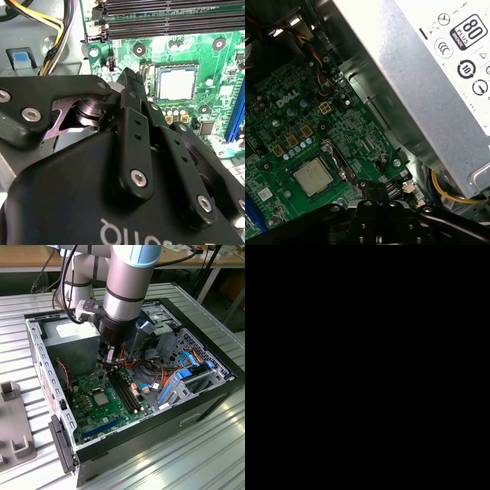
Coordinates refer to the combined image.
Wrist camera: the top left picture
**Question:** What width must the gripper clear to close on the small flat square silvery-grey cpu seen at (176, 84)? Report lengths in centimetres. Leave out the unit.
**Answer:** 3.7

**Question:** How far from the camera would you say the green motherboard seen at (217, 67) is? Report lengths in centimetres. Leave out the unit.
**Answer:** 20.4

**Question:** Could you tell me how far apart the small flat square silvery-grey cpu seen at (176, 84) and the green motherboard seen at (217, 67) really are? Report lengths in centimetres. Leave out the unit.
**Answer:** 4.4

